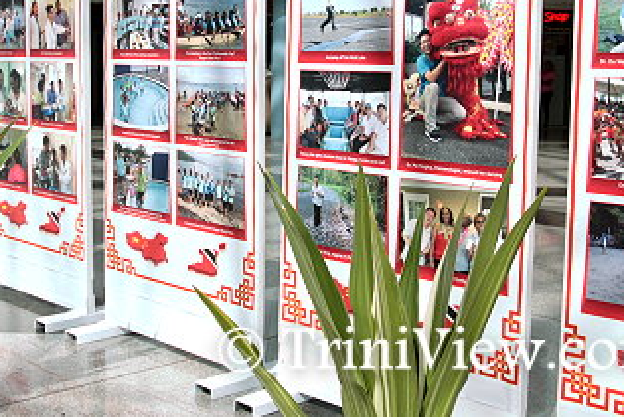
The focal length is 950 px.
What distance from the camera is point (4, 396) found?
3.90m

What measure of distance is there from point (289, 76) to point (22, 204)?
2272mm

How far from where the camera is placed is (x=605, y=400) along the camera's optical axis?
2.96 metres

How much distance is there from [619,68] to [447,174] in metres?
0.69

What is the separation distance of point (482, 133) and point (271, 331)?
86.6 inches

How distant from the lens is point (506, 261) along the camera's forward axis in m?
2.08

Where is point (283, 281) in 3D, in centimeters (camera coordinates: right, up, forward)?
(-12, -29, 385)

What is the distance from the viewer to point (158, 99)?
4397 mm

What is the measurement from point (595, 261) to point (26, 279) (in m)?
3.52

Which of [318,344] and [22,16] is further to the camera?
[22,16]

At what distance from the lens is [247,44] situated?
12.9 feet

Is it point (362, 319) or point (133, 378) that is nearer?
point (362, 319)

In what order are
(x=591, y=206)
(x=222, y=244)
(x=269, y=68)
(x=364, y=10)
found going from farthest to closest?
1. (x=269, y=68)
2. (x=222, y=244)
3. (x=364, y=10)
4. (x=591, y=206)

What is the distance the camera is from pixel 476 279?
2095 millimetres

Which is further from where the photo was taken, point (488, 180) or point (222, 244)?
point (222, 244)

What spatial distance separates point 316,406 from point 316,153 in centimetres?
104

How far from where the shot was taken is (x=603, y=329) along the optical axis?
2940mm

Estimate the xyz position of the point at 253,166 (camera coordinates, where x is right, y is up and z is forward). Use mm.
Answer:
(-248, 177, 4023)

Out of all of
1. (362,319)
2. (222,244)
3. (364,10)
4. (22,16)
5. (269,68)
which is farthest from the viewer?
(269,68)

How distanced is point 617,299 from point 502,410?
1.97ft

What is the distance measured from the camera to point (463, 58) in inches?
126

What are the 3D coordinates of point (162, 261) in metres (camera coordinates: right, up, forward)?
(-0.70, -0.25, 4.48)

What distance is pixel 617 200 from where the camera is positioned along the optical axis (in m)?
2.87
